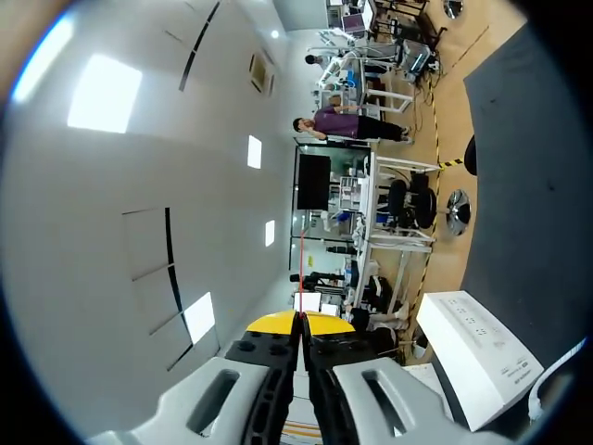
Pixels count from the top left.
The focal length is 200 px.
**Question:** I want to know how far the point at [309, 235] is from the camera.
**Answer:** I'd estimate 551.2cm.

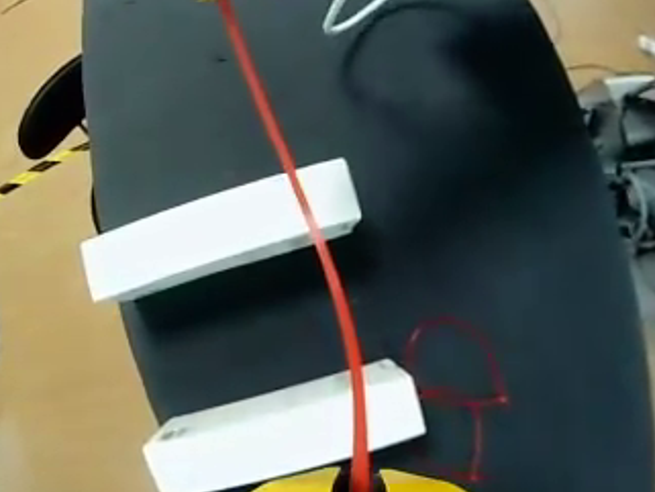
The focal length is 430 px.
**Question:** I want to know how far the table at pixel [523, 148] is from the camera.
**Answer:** I'd estimate 53.8cm.

